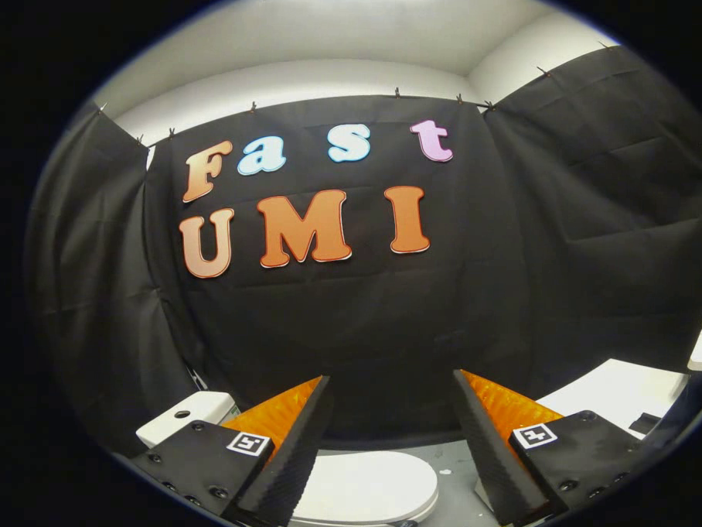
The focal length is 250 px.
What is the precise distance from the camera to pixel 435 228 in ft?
3.67

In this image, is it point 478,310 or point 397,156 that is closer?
point 478,310

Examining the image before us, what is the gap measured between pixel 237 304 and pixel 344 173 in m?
0.88

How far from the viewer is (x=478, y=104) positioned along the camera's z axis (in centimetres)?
127.4

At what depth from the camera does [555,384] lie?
0.80 meters

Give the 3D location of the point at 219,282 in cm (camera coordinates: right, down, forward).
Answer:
(-65.5, 9.8, 112.9)

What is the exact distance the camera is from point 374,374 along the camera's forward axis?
1.05 meters

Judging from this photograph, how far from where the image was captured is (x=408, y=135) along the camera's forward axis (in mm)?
1229

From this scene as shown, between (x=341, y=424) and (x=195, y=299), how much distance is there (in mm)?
1058

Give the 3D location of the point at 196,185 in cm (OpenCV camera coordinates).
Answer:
(-89.9, -51.3, 119.1)

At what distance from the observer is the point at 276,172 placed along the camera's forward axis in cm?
118.4

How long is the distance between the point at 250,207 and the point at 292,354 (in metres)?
0.82

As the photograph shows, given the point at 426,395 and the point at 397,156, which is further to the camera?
the point at 397,156

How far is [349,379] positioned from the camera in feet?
3.47

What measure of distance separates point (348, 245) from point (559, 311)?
1.06 meters

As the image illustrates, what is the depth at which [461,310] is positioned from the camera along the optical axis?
3.443 ft
